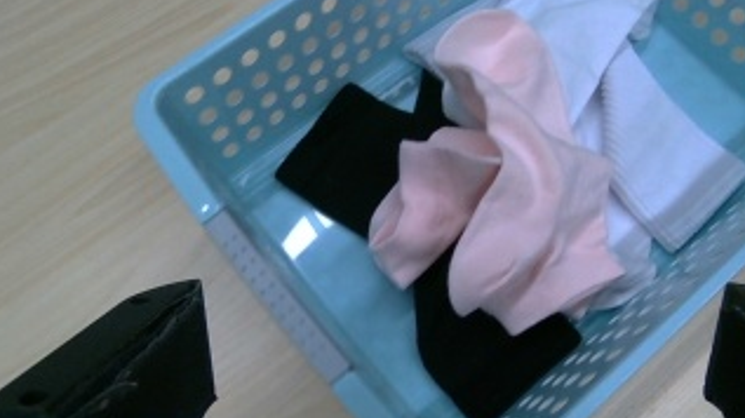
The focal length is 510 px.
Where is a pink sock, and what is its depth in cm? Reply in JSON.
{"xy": [534, 261], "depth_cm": 22.4}
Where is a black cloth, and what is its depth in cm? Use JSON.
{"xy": [485, 365], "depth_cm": 25.4}
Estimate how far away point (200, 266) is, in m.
0.276
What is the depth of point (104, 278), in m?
0.273
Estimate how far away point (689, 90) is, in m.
0.305
